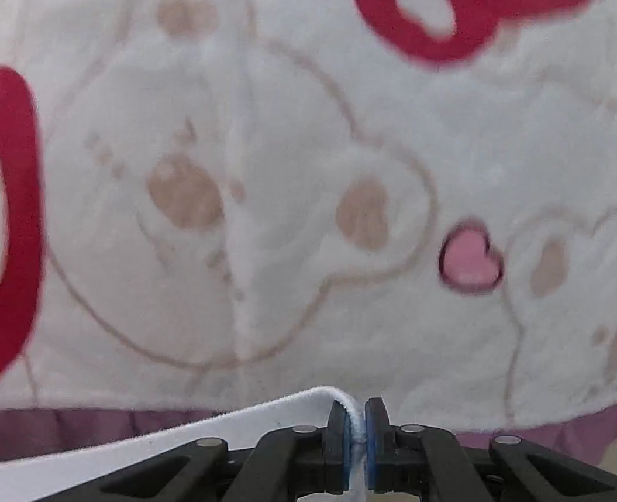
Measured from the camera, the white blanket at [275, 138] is 9 in away.
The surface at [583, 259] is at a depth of 9 in.
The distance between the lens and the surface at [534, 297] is 9 in.
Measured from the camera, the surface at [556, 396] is 10 in away.
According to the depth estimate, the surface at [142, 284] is 9 in from the camera.
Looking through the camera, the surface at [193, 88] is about 9 in away.
